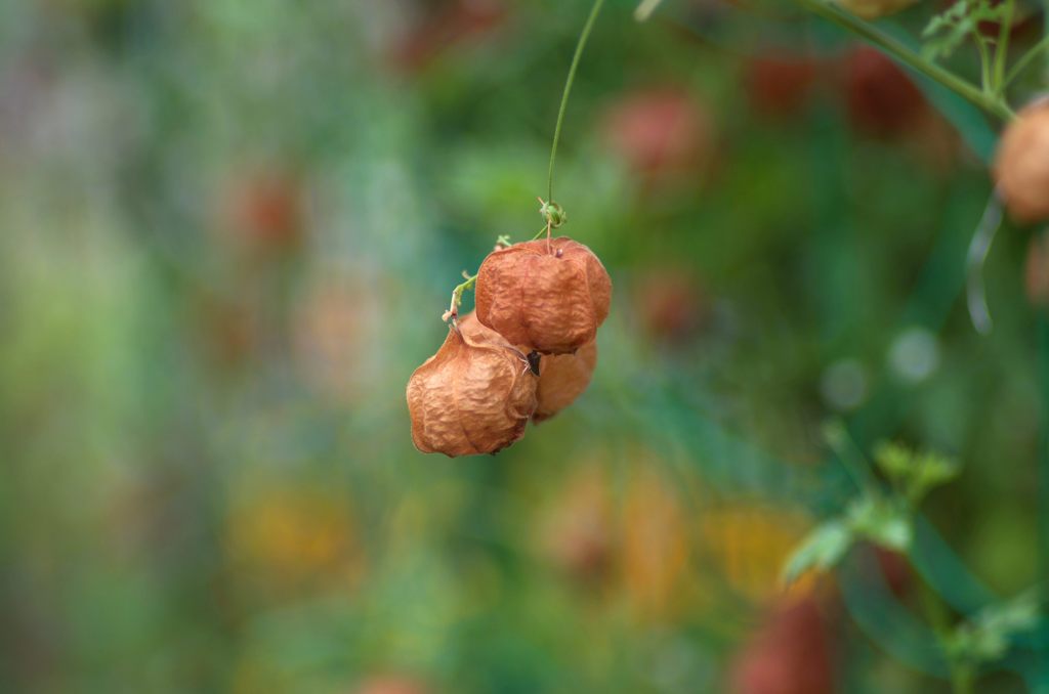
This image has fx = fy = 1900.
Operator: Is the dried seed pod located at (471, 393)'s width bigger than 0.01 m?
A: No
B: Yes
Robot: B
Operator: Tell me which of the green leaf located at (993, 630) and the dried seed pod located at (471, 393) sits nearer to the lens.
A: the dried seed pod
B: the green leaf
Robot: A
